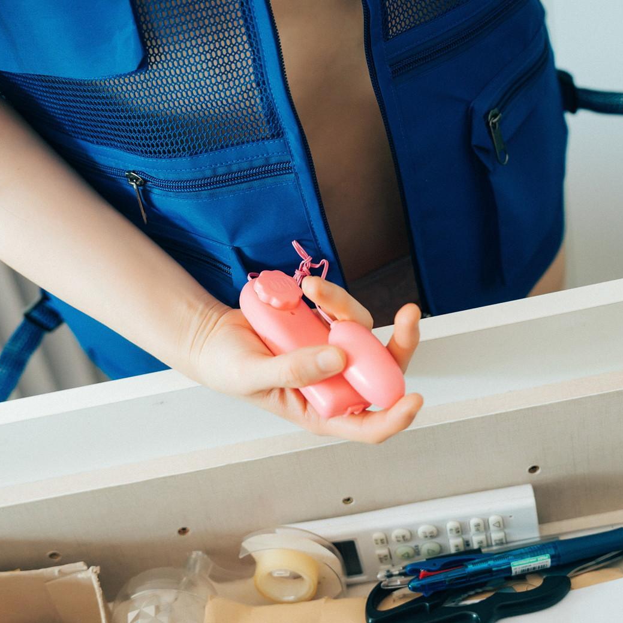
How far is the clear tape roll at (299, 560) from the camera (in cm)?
59.1
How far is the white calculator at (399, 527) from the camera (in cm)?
59.8
